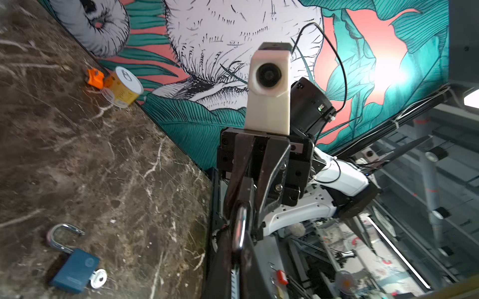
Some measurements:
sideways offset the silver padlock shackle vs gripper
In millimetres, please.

5 mm right

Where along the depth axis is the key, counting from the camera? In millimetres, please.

227 mm

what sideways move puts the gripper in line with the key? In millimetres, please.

181 mm left

